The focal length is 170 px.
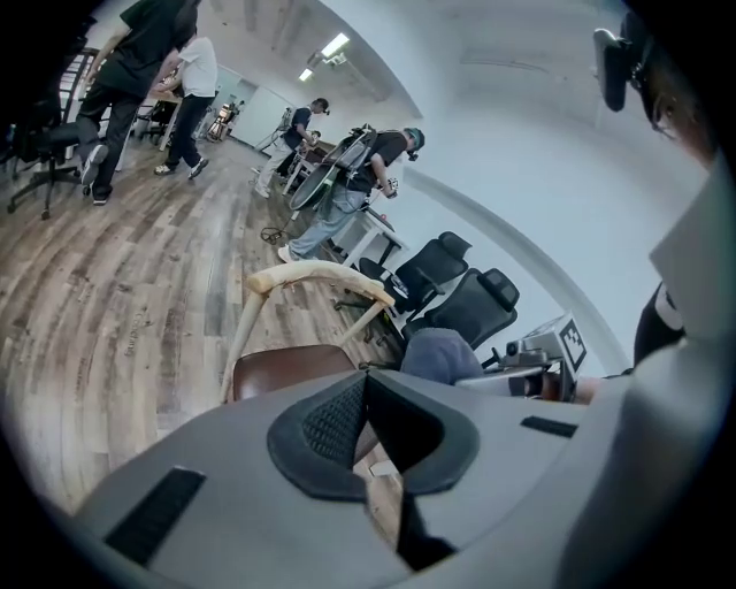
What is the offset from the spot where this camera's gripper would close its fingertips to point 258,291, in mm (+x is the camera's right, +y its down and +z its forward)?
(-164, -52, 119)

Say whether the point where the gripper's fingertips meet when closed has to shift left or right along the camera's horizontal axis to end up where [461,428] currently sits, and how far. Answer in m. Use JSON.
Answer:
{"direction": "right", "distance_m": 0.024}

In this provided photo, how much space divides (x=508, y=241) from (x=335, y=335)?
5.315ft

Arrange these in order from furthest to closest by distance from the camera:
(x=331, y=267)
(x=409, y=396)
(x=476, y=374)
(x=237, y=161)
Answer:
(x=237, y=161) > (x=331, y=267) > (x=476, y=374) > (x=409, y=396)

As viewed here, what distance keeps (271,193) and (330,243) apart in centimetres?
138.5

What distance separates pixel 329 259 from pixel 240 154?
3645 millimetres

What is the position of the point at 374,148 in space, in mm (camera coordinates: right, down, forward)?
(65, -1034, 1056)

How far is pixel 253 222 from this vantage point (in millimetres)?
1527

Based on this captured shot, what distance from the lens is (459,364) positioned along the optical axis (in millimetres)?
161

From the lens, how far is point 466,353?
17.2 cm

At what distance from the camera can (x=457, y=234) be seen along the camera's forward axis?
1.504 m

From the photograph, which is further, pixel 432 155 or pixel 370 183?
pixel 432 155

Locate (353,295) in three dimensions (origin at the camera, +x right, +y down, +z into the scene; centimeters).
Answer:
(-12.0, 4.5, 176.4)

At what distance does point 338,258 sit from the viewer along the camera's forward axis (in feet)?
7.599

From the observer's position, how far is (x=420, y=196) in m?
1.820

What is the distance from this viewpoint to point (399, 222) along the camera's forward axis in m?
1.961

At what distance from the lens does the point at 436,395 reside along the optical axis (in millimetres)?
67

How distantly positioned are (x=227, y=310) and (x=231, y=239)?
0.700 meters

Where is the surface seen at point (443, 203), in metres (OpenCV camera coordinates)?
(0.823, -0.928, 1.629)

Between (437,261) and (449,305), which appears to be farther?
(437,261)

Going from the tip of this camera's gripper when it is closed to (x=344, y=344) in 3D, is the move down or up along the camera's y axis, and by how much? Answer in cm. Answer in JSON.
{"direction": "down", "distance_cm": 13.6}

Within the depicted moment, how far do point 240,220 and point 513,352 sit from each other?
200.3 centimetres

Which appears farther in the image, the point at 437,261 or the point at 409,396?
the point at 437,261

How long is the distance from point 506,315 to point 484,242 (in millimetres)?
672

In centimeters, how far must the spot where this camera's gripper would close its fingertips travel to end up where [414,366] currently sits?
7.2

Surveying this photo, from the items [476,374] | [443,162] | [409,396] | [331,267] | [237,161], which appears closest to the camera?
[409,396]

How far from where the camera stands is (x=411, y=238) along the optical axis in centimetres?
183.0
